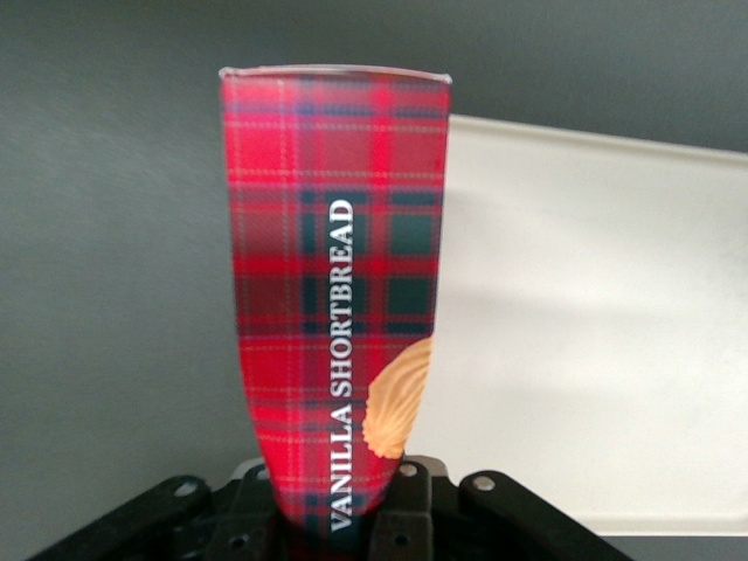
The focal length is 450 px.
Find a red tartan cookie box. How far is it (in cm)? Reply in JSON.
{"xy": [336, 149], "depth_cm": 7.8}
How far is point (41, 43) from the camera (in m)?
0.251
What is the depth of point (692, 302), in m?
0.324
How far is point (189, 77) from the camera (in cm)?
26.3
